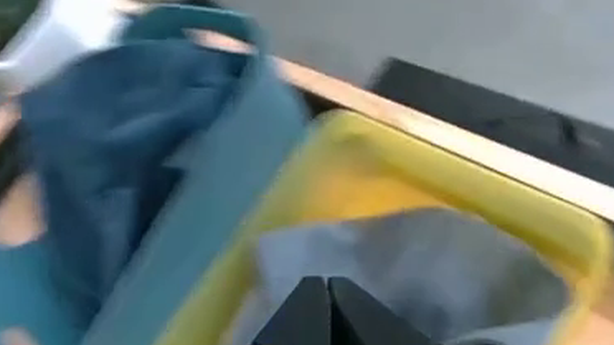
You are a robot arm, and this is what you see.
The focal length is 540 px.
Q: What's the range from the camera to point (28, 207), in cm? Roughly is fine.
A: Its depth is about 61 cm.
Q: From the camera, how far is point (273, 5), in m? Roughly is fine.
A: Maybe 2.04 m.
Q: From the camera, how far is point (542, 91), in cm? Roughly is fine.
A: Roughly 132 cm.
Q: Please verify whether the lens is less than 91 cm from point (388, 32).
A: No.
